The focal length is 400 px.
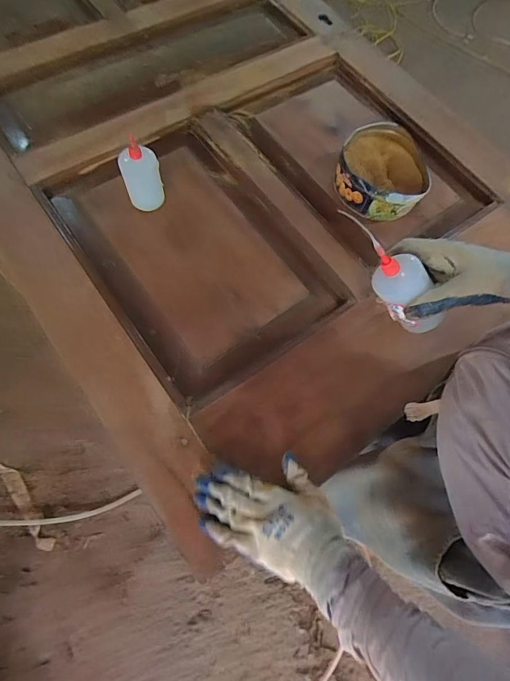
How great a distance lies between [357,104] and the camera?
0.752 m

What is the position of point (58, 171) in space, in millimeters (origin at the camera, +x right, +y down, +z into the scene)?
(-312, -269, 641)

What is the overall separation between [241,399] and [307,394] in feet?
0.293

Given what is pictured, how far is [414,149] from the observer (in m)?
0.674

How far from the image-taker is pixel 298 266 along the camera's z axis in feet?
2.066

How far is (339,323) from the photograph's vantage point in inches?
23.04

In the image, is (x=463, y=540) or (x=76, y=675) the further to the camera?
(x=76, y=675)

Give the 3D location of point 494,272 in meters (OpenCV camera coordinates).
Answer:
(0.228, -0.065, 0.378)

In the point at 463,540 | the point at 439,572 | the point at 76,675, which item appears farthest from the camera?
the point at 76,675

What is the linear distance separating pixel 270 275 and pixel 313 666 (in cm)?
102.2

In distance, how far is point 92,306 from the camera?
0.588 meters

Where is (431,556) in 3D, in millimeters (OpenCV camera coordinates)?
(183, 222, 418)

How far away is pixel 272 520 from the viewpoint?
449 mm

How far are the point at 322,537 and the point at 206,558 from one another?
138mm

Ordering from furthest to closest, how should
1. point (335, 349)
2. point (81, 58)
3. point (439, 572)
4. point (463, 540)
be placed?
point (81, 58)
point (335, 349)
point (439, 572)
point (463, 540)

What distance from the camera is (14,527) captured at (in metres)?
1.132

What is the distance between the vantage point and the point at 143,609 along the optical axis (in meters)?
1.063

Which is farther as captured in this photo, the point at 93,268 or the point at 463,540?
the point at 93,268

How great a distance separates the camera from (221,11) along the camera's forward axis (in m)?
0.813

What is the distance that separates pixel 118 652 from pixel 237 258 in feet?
3.396

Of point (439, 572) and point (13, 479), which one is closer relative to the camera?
point (439, 572)

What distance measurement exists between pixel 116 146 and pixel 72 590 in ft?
3.553

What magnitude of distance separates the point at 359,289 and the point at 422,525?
1.081ft
